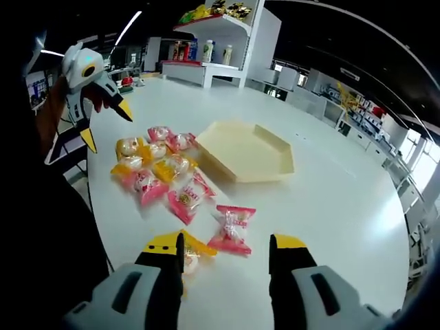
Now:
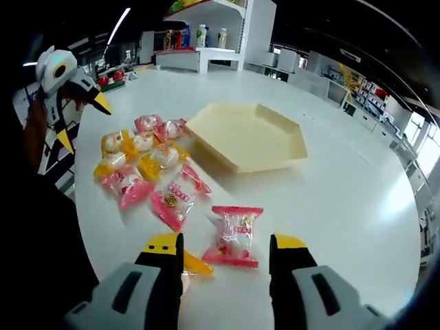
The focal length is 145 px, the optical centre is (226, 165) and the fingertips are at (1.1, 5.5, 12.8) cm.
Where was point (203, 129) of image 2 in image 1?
[209, 144]
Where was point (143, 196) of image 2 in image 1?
[159, 194]
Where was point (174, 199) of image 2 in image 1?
[187, 198]
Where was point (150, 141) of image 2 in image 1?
[163, 150]
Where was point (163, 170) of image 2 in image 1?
[177, 175]
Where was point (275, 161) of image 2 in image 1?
[267, 174]
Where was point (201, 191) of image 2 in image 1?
[208, 194]
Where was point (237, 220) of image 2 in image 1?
[236, 217]
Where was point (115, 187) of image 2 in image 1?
[134, 185]
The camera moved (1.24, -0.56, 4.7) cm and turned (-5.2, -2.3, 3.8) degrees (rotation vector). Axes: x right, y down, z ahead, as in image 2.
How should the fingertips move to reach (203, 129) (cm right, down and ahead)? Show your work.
Same point in image 1: (209, 144)
Lens distortion: small
Without the rotation = (209, 144) rotated by (5.2, 2.3, -3.8) degrees = (213, 131)
Disparity in x = 213 − 203 = 10 px
Pixels from centre = 213 − 226 = -13 px
Depth = (focal length × move right − pixels from centre × move ahead) ÷ disparity = (145 × 1.24 − (-13) × 4.7) ÷ 10 = (179.8 − (-61.1)) ÷ 10 = 240.9 ÷ 10 = 24.1 cm
Right of the camera ≈ -3.9 cm
Down from the camera ≈ -6.2 cm
Offset = (right, down, depth) − fingertips = (-3.9, -6.2, 24.1) − (1.1, 5.5, 12.8) = (-5.0, -11.7, 11.3) cm
Between the fingers? no
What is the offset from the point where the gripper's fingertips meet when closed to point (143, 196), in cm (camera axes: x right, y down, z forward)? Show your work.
Same point in image 1: (159, 194)
Lens distortion: too large to triangulate
Estimated depth ≈ 14.4 cm
Right of the camera ≈ -9.5 cm
Down from the camera ≈ 3.5 cm
Offset = (right, down, depth) − fingertips = (-9.5, 3.5, 14.4) − (1.1, 5.5, 12.8) = (-10.6, -2.0, 1.6) cm
Between the fingers? no
